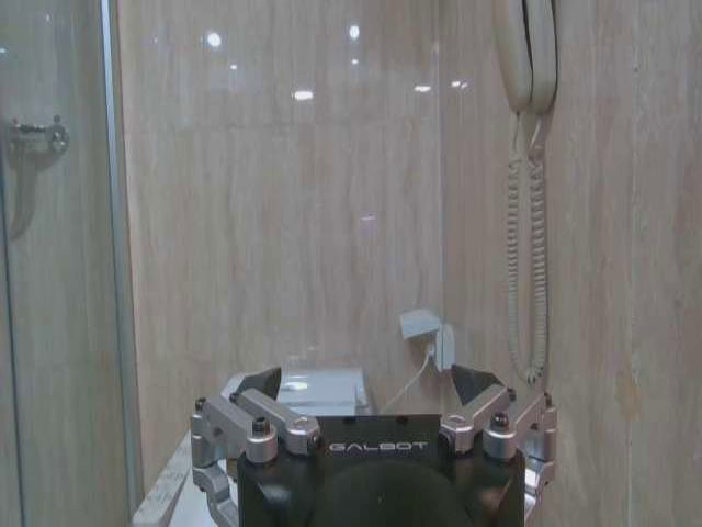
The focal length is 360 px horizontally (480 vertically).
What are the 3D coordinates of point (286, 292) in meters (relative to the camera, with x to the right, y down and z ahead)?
(-0.223, 0.054, 1.179)

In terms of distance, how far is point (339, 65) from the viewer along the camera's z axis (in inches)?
44.69

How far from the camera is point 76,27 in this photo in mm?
1058

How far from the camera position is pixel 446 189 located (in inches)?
42.97

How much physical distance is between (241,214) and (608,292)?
1017 millimetres

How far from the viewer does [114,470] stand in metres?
1.148

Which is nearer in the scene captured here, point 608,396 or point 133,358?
point 608,396

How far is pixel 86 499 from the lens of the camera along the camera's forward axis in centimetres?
110.1

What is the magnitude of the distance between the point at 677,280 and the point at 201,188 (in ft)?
3.838

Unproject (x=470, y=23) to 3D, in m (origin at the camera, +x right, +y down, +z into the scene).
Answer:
(0.278, -0.446, 0.854)

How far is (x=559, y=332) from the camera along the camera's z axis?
1.608ft

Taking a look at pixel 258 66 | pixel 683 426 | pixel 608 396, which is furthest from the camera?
pixel 258 66

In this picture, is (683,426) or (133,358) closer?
(683,426)

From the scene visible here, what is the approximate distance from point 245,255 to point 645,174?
104.5cm

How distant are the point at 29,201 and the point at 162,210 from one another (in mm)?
335

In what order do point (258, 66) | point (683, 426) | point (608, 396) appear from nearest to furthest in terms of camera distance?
point (683, 426)
point (608, 396)
point (258, 66)

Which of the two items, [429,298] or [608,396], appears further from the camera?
[429,298]

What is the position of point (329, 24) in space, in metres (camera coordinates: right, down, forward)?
(-0.079, -0.584, 1.126)

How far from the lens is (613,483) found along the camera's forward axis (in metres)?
0.396

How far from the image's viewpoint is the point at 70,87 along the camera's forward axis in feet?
3.410

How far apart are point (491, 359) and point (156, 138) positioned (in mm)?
1112

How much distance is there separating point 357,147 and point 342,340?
47.7cm

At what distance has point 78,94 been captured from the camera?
1.061 m
